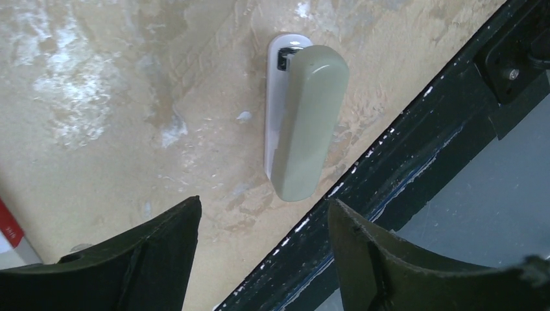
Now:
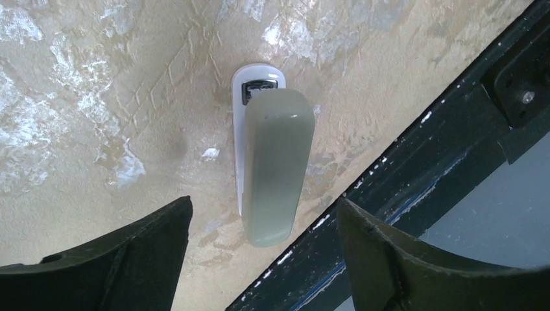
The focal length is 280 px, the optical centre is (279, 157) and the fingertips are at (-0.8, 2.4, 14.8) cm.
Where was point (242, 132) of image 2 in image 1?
[277, 93]
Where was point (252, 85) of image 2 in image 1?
[286, 52]
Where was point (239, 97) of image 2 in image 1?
[274, 62]
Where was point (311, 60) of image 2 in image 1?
[334, 34]
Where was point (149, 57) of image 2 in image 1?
[201, 23]
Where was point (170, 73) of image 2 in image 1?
[217, 39]
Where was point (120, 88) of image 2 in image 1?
[174, 50]
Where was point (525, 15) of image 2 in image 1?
[509, 3]
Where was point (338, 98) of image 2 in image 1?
[355, 70]
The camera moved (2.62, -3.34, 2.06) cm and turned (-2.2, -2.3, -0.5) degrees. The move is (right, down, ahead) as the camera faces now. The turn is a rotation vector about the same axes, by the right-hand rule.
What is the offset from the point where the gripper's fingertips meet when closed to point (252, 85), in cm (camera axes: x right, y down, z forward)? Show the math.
Match in image 1: (286, 52)
Lens distortion: small
With the camera's turn undone = (286, 52) rotated by (2.2, 2.3, 0.5) degrees = (298, 39)
Parallax in x = 298 − 252 = 46 px
Pixels from centre = 298 − 279 = 19 px
Depth = (focal length × move right − pixels from centre × move ahead) / parallax = (280 × 2.62 − 19 × 2.06) / 46 = (733.6 − 39.14) / 46 = 694.46 / 46 = 15.1 cm
Right of the camera = (x − centre x) × depth / focal length = (252 − 279) × 15.1 / 280 = -1.5 cm
Down from the camera = (y − centre y) × depth / focal length = (85 − 157) × 15.1 / 280 = -3.9 cm
From the fingertips = (right, down, depth) − fingertips = (-1.5, -3.9, 15.1) − (-0.8, 2.4, 14.8) = (-0.7, -6.3, 0.3) cm
Is that point where the fingertips would close? no
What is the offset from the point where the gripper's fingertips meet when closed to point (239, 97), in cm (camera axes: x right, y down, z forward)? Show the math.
Match in image 1: (274, 62)
Lens distortion: small
With the camera's turn undone = (274, 62) rotated by (2.2, 2.3, 0.5) degrees = (286, 50)
Parallax in x = 286 − 239 = 47 px
Pixels from centre = 286 − 279 = 7 px
Depth = (focal length × move right − pixels from centre × move ahead) / parallax = (280 × 2.62 − 7 × 2.06) / 47 = (733.6 − 14.42) / 47 = 719.18 / 47 = 15.3 cm
Right of the camera = (x − centre x) × depth / focal length = (239 − 279) × 15.3 / 280 = -2.2 cm
Down from the camera = (y − centre y) × depth / focal length = (97 − 157) × 15.3 / 280 = -3.3 cm
From the fingertips = (right, down, depth) − fingertips = (-2.2, -3.3, 15.3) − (-0.8, 2.4, 14.8) = (-1.4, -5.7, 0.5) cm
Is that point where the fingertips would close? no
